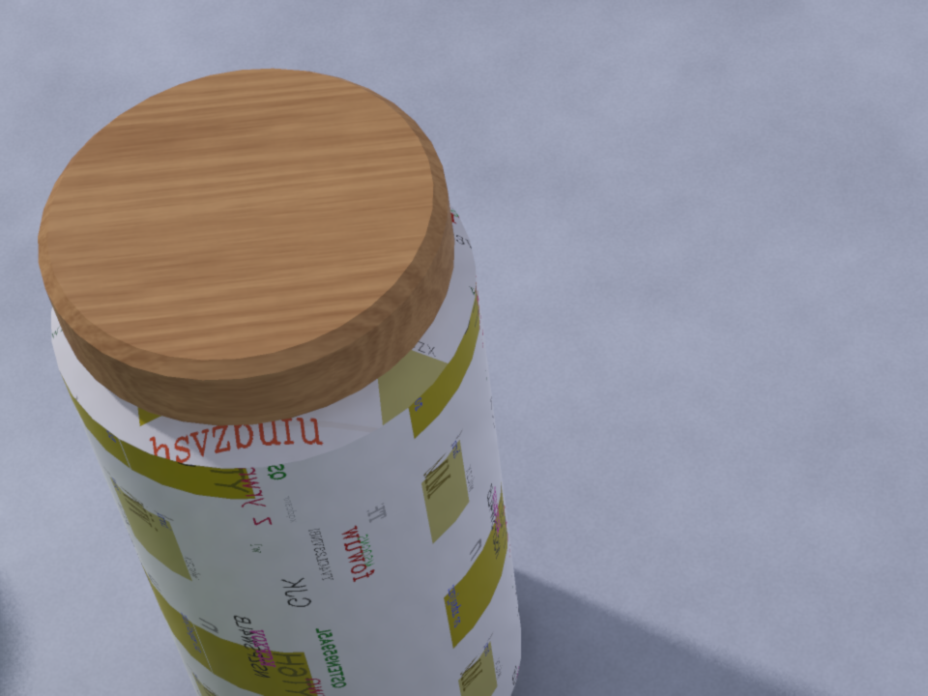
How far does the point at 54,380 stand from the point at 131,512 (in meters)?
0.148

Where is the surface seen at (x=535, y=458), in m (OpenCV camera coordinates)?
(0.016, 0.025, 0.419)

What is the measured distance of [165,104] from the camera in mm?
294

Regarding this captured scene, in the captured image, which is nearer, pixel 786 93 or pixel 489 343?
pixel 489 343

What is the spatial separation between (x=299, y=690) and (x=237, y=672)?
0.037 feet

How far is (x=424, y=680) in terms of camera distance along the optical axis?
33.8cm

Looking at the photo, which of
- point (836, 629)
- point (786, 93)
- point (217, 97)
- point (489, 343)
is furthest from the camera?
point (786, 93)

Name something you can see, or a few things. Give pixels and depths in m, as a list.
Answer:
- jar (289, 387): 0.266 m

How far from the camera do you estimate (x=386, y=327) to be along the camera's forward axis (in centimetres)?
26.8

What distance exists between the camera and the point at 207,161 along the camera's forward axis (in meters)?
0.286

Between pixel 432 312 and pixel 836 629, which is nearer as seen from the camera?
pixel 432 312

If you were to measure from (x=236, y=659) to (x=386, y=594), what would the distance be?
3.4cm

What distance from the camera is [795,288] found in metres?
0.442

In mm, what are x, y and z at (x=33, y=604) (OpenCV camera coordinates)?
(-93, 55, 407)

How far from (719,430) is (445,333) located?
14.9 cm

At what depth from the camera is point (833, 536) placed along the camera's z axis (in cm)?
40.0

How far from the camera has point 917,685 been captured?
0.377 meters

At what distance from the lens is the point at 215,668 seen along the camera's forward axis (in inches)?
13.22
